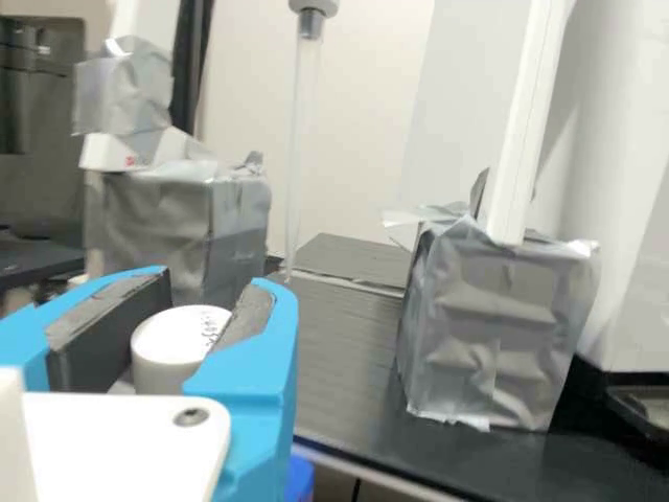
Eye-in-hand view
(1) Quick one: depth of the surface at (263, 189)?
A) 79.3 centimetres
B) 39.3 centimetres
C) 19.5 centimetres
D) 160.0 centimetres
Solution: B
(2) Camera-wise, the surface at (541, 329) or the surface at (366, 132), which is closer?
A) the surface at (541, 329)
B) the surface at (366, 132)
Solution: A
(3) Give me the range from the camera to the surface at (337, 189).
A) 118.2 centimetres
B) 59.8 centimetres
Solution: A
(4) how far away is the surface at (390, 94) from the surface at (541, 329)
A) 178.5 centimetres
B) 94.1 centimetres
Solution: B
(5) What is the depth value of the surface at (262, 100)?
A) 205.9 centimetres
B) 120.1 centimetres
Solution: B
